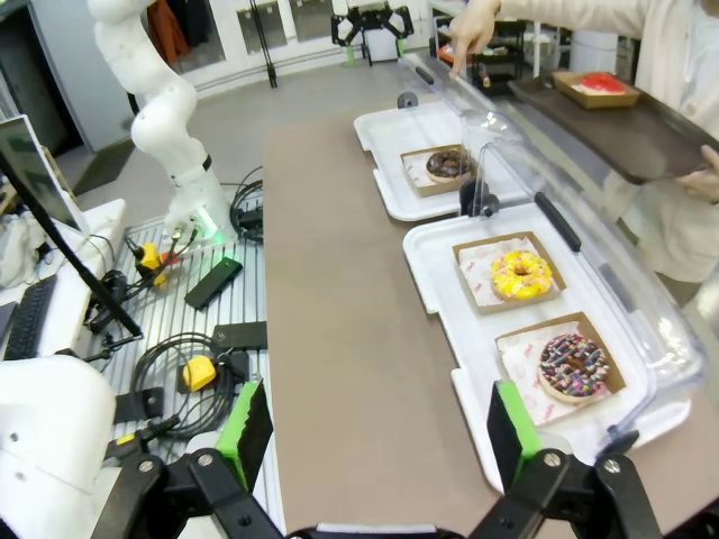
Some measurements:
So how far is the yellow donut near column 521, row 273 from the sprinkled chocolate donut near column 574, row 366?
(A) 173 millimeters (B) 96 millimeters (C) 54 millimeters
A
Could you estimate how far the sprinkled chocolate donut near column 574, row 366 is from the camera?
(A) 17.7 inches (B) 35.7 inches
A
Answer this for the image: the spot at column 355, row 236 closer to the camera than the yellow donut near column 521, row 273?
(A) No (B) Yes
A
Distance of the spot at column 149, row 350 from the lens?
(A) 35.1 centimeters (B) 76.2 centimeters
B
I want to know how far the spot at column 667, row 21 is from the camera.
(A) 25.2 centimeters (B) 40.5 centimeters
B
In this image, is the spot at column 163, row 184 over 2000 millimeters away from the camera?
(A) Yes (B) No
A
